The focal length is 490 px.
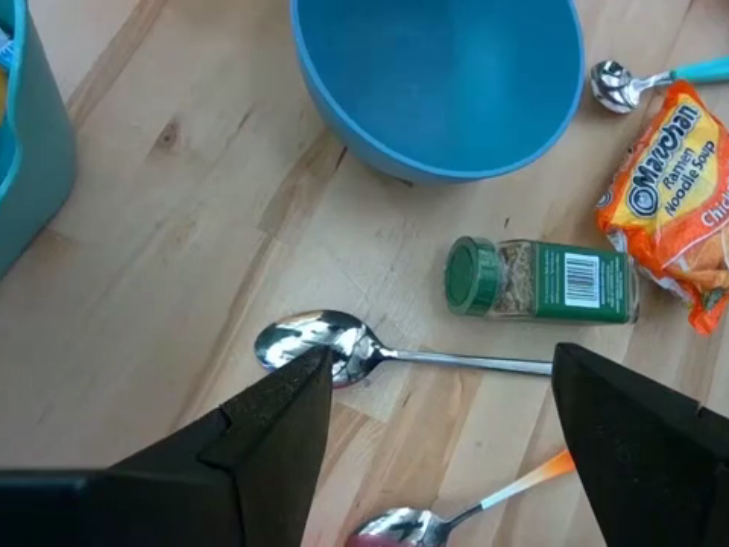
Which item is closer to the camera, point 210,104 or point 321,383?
point 321,383

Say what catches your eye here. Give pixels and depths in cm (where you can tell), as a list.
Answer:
- green pepper container (541, 281): 25.6 cm
- silver spoon (313, 342)
- orange Maruchan ramen packet (685, 189): 29.6 cm

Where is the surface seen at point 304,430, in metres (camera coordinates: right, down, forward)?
(-0.010, 0.027, 0.084)

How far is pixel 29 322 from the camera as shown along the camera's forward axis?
0.24 metres

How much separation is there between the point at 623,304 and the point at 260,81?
9.41 inches

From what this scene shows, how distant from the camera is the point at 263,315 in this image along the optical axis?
0.862 feet

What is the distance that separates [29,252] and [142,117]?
85 millimetres

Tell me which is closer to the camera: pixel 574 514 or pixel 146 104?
pixel 146 104

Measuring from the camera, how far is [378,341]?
270 millimetres

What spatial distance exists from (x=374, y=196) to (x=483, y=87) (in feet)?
0.31

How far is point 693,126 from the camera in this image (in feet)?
1.02

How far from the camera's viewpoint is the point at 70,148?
230 mm

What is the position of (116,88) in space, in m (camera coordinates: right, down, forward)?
(-0.127, -0.094, 0.261)

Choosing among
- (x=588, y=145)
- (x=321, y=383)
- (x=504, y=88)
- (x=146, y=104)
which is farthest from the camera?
(x=588, y=145)

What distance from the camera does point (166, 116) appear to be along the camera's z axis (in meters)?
0.27

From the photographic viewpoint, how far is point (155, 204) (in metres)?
0.26

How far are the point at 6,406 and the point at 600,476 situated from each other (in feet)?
0.83

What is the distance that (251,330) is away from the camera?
26.0 cm
